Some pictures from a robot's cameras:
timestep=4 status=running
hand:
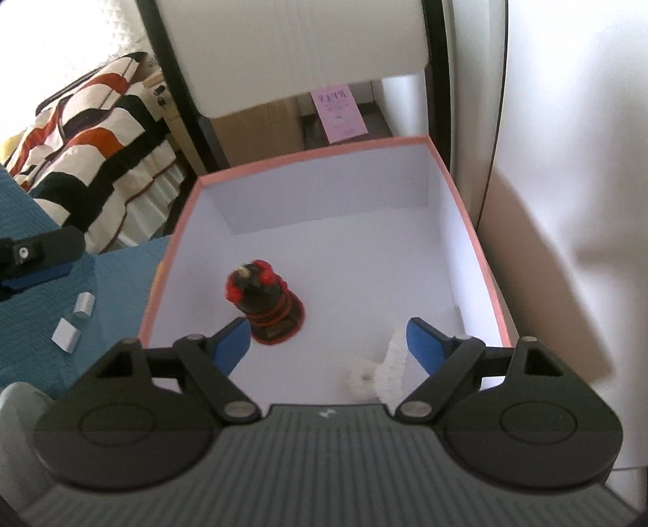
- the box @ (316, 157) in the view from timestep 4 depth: 352mm
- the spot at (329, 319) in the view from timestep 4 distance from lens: 336mm
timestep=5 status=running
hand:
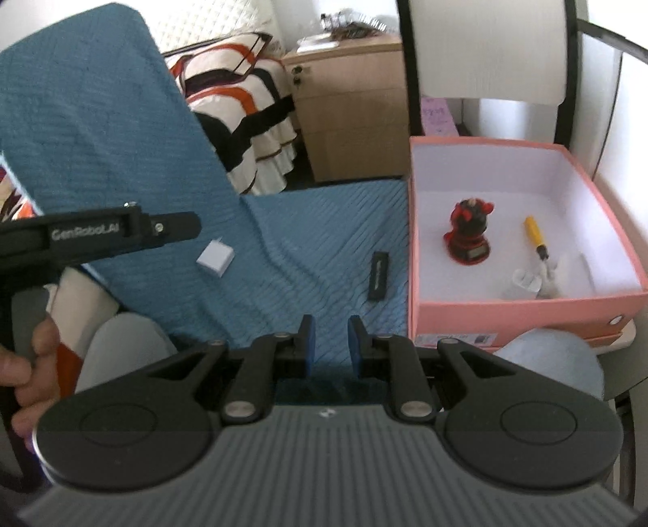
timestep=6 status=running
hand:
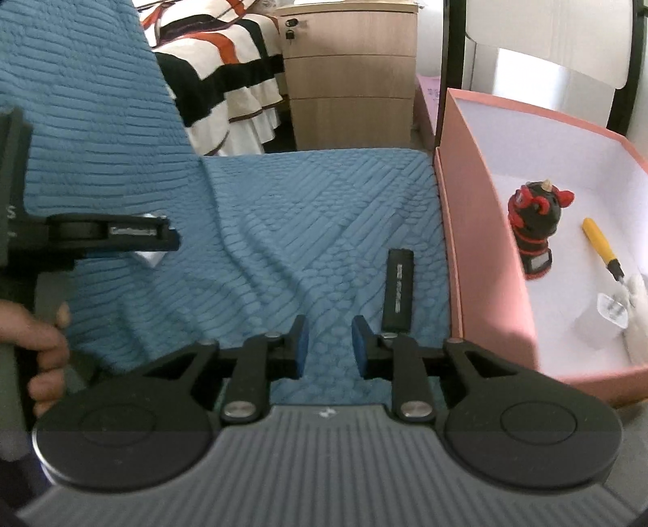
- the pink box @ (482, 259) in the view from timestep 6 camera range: 184mm
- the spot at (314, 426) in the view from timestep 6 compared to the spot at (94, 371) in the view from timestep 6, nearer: the spot at (314, 426) in the view from timestep 6
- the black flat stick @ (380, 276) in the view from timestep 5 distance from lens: 430mm
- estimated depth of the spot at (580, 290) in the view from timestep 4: 190mm
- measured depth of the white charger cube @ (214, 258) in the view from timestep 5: 509mm
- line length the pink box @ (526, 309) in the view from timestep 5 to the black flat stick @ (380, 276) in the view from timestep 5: 224mm
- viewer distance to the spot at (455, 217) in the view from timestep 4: 270mm
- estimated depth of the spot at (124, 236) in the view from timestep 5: 126mm
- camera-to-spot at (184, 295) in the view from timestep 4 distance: 308mm
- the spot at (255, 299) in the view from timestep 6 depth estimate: 274mm
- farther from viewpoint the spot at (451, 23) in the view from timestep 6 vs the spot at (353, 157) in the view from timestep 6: the spot at (353, 157) in the view from timestep 6
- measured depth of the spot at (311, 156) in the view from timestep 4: 353mm
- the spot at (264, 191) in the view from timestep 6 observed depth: 382mm
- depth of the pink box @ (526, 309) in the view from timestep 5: 240mm
